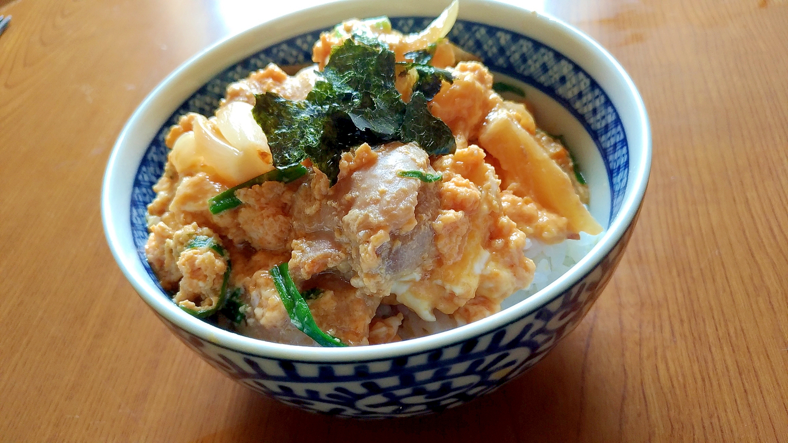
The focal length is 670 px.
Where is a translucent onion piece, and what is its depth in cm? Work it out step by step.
Pixel: (226, 154)
Edges: (194, 129), (254, 177)
Apparent size = √((254 - 194)² + (177 - 129)²) = 77 px
Physical size ≈ 2.2 cm
Depth = focal length × physical size / apparent size = 670 × 2.2 / 77 = 19.1 cm
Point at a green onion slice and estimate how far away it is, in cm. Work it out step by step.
Pixel: (268, 176)
Edges: (209, 206), (303, 165)
Apparent size = √((303 - 209)² + (206 - 165)²) = 103 px
Physical size ≈ 3.0 cm
Depth = focal length × physical size / apparent size = 670 × 3.0 / 103 = 19.5 cm
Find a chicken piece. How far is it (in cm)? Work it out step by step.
Pixel: (388, 218)
Edges: (379, 292), (399, 144)
Apparent size = √((399 - 379)² + (292 - 144)²) = 149 px
Physical size ≈ 3.8 cm
Depth = focal length × physical size / apparent size = 670 × 3.8 / 149 = 17.1 cm
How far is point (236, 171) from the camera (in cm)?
19.4
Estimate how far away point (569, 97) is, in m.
0.226
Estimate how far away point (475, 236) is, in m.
0.182
